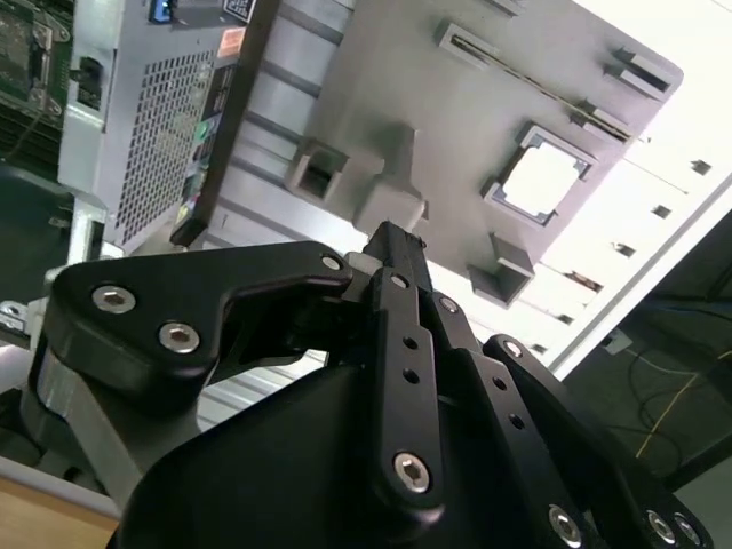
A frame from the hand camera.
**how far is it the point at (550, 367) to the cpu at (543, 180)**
Approximately 0.204 m

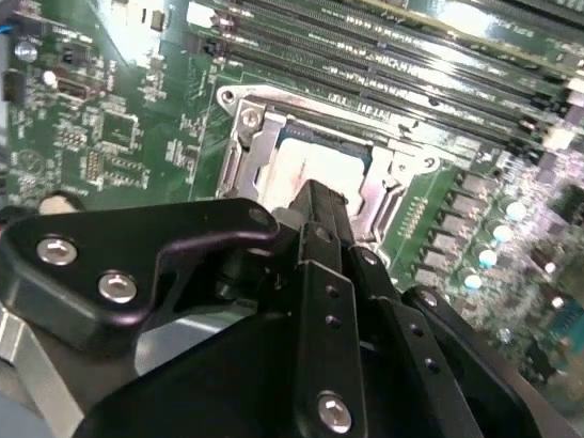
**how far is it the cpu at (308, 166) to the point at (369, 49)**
Approximately 0.055 m

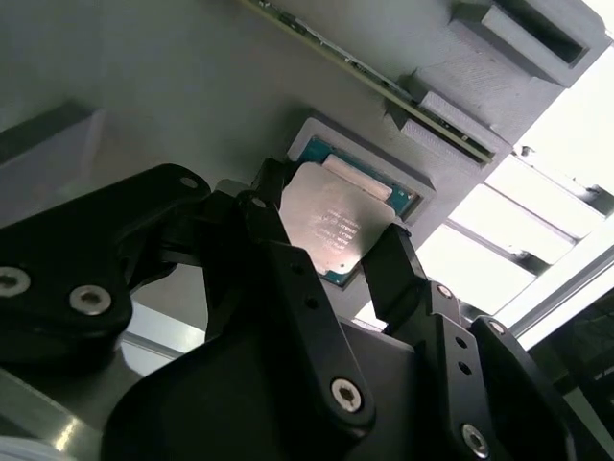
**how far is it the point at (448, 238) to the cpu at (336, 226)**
Approximately 0.062 m

